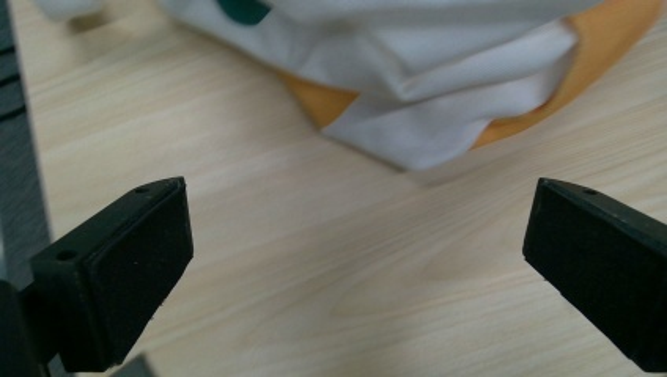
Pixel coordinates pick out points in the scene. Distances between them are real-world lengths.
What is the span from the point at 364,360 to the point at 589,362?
0.09 m

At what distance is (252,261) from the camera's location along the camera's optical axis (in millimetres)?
152

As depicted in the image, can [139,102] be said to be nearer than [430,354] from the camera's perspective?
No

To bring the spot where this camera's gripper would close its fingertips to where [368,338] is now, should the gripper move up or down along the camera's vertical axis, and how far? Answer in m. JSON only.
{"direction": "down", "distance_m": 0.061}

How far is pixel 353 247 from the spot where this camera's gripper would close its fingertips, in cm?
4.8

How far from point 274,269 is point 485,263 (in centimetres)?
9.3

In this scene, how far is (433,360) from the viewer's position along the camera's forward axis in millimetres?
142

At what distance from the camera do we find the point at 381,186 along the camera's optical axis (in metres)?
0.16

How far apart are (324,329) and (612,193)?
14.5 centimetres

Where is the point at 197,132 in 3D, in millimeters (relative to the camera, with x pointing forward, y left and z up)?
(167, 67, 28)

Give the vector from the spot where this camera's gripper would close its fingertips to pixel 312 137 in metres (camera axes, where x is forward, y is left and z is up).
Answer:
(0.053, 0.020, 0.027)

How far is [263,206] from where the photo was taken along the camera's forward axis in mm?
157

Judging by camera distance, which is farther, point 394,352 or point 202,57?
point 202,57

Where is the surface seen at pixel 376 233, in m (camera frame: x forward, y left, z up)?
(0.154, -0.019, -0.020)

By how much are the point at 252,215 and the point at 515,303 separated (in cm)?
12.2

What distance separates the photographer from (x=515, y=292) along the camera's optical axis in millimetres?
147

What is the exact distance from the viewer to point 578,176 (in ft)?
0.52

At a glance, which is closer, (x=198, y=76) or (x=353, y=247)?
(x=353, y=247)

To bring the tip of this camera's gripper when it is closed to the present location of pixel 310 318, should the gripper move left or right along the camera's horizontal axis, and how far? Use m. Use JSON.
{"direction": "left", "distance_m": 0.020}

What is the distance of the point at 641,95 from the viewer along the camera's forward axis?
0.551 ft

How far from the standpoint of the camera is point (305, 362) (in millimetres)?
142

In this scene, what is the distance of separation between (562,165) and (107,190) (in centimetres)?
21.4

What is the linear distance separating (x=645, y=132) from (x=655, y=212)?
0.129 feet

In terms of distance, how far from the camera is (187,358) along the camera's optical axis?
143 mm

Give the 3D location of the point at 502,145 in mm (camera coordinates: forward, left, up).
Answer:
(162, -80, 21)
